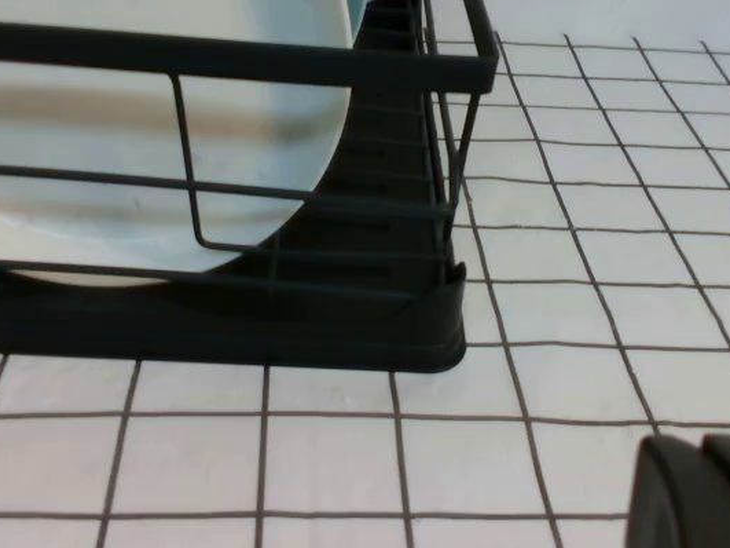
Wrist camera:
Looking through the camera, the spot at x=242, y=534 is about 29cm away.
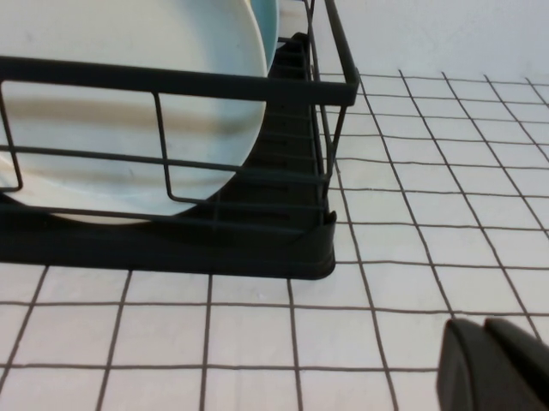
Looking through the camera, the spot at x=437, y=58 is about 59cm away.
